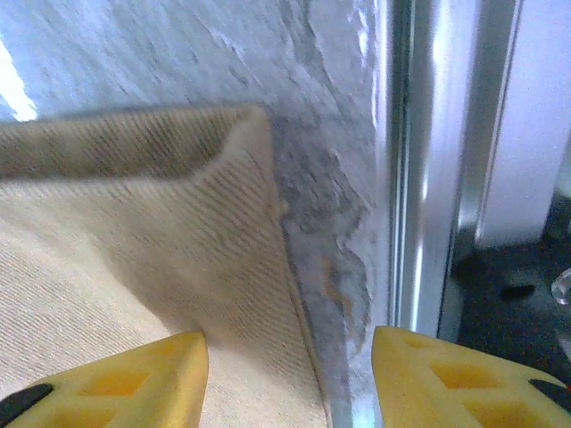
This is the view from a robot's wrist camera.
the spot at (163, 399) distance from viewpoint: 6.4 cm
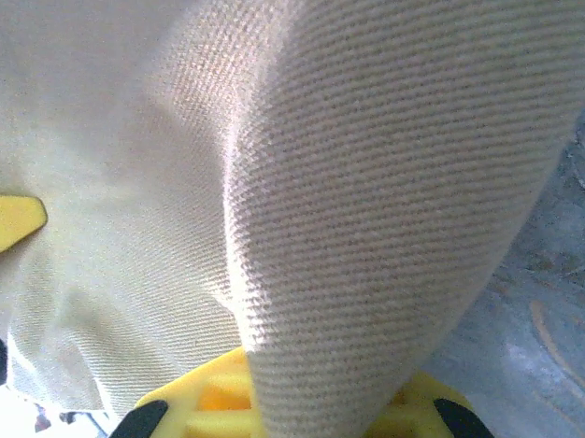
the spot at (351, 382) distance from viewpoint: 6.2 cm
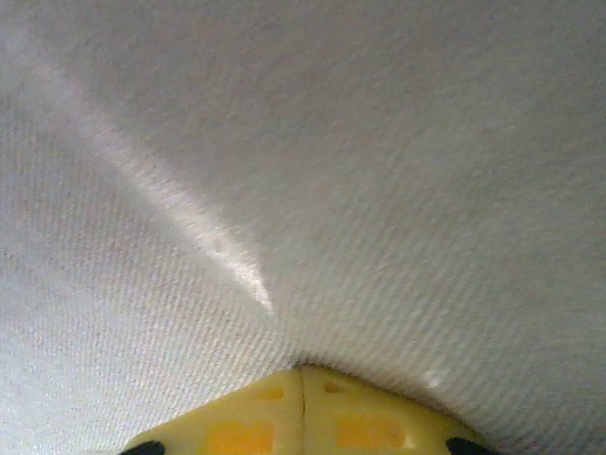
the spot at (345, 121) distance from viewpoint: 6.2 cm
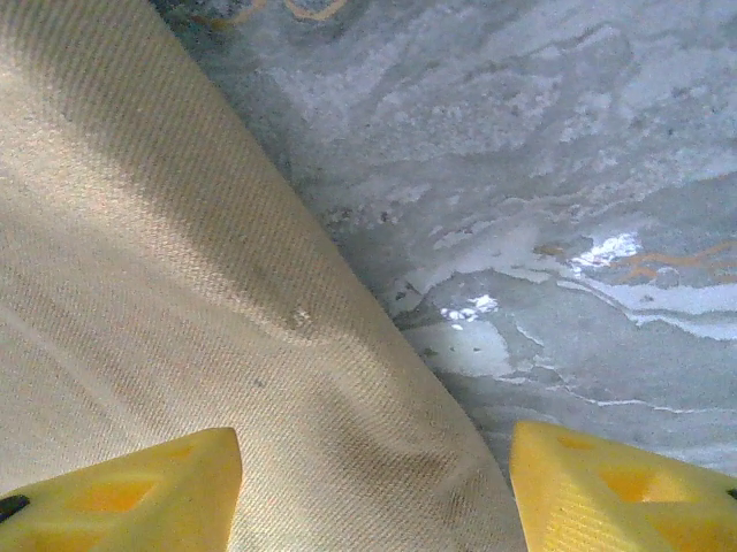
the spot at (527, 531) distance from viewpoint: 8.6 cm
